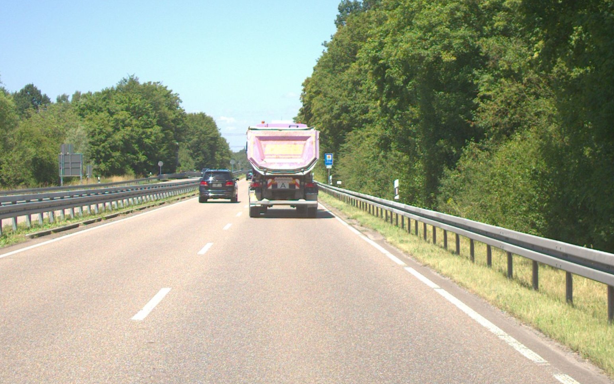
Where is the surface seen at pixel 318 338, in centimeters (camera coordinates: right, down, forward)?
(11, 138, 1303)

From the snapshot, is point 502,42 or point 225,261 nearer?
point 225,261

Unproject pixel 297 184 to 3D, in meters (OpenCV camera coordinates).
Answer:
(-0.33, -0.26, 47.66)

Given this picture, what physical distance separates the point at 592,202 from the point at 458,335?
15097 millimetres

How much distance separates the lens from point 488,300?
17.0 m

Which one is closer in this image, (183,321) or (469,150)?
(183,321)

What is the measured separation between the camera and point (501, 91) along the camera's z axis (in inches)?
1800

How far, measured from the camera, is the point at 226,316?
1491 centimetres

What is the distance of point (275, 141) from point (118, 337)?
34008mm

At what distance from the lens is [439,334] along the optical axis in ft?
43.9

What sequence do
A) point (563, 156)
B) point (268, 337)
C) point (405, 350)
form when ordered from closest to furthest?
1. point (405, 350)
2. point (268, 337)
3. point (563, 156)

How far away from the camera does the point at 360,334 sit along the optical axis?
43.8 ft

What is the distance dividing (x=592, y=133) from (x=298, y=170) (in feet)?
64.3

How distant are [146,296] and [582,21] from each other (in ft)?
33.3

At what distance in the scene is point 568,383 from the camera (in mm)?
10341

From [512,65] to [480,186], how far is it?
5.47 m

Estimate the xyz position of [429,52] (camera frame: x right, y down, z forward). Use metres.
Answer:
(4.25, -4.79, 47.36)

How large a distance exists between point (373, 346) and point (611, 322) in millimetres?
2533

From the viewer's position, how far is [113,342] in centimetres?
1261

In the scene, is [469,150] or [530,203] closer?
[530,203]

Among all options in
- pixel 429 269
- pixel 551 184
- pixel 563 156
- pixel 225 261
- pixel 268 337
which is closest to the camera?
pixel 268 337

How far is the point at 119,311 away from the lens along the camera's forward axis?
1544 cm

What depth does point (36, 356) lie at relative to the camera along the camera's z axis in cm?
1161
